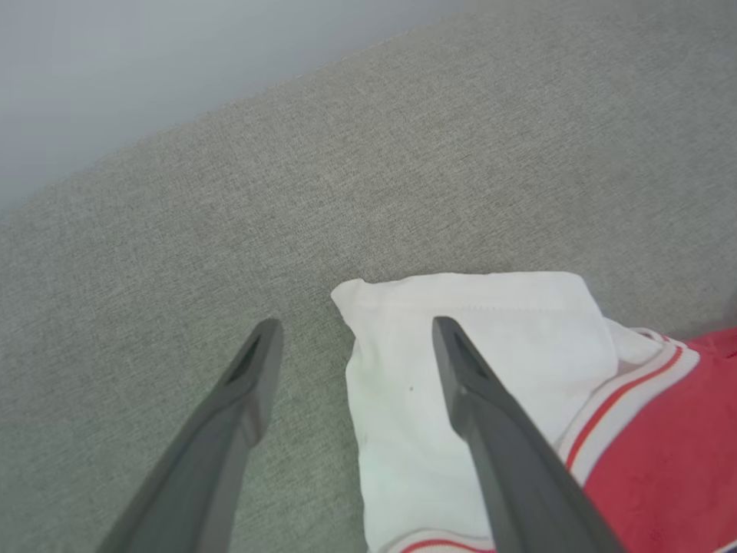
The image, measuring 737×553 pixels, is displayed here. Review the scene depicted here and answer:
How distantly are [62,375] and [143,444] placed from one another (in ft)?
0.18

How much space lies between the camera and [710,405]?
0.18 m

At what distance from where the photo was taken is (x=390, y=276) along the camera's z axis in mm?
201

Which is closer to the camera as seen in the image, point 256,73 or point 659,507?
point 659,507

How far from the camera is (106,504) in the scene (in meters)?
0.17

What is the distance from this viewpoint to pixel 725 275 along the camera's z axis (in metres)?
0.21

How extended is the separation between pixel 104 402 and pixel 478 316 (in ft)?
0.62

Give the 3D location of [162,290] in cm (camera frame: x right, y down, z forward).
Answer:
(-10.9, 0.8, 19.7)

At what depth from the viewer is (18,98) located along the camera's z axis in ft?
0.78

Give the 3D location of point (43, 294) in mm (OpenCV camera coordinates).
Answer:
(-175, 10, 196)

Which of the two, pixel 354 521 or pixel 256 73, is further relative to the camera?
pixel 256 73

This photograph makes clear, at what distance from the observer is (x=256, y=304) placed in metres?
0.20

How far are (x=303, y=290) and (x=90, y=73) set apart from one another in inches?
8.74

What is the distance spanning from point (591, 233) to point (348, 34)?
0.25m

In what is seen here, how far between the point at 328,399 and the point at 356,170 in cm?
12.7

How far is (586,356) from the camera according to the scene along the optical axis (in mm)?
177

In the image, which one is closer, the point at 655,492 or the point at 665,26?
the point at 655,492

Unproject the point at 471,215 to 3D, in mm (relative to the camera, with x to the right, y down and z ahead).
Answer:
(58, -34, 212)

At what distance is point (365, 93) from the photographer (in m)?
0.23

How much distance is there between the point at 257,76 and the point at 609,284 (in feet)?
0.99

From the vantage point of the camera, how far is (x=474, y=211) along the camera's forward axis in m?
0.21
